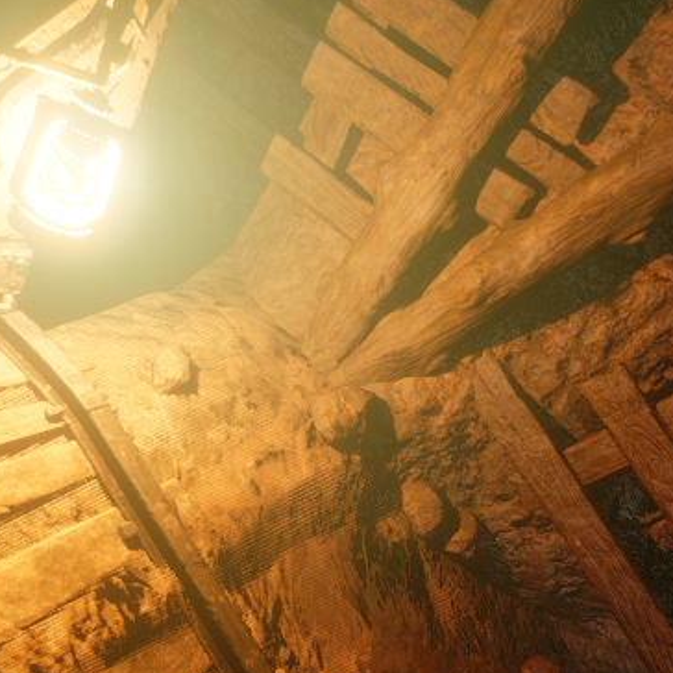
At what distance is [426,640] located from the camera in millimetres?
2896

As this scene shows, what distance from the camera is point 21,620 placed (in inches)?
62.2

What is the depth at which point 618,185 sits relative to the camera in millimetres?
2623

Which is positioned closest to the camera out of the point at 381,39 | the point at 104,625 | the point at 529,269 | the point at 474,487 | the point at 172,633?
the point at 104,625

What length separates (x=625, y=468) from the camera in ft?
10.2

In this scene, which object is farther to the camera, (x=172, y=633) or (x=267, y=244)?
(x=267, y=244)

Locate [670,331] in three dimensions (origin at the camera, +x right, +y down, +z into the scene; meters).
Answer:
(1.79, -0.01, 3.12)

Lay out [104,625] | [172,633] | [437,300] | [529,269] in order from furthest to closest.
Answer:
[437,300] → [529,269] → [172,633] → [104,625]

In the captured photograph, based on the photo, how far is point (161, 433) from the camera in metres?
2.36

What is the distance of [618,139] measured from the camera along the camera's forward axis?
3014 mm

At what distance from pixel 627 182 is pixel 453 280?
0.87m

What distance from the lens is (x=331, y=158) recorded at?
360cm

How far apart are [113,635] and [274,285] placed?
7.68ft

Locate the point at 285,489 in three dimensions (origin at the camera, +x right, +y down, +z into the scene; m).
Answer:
(-0.23, 0.70, 2.64)

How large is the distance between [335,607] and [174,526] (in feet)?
3.17

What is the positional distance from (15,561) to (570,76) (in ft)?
10.8

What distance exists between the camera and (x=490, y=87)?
9.37 feet

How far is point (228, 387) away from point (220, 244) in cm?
167

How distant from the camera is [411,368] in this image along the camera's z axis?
128 inches

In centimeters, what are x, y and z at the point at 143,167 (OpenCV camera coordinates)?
(-156, -134, 508)

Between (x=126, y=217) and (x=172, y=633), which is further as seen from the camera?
(x=126, y=217)

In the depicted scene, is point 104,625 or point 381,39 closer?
point 104,625

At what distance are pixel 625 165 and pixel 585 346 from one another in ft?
3.38
